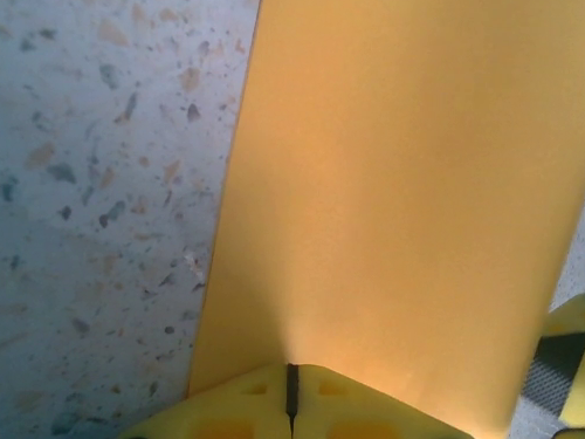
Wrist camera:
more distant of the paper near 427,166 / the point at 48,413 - the paper near 427,166
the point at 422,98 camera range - 96 mm
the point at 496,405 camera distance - 140 mm
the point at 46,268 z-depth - 55 mm
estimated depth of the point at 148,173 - 61 mm
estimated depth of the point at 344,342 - 102 mm
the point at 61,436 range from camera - 62 mm
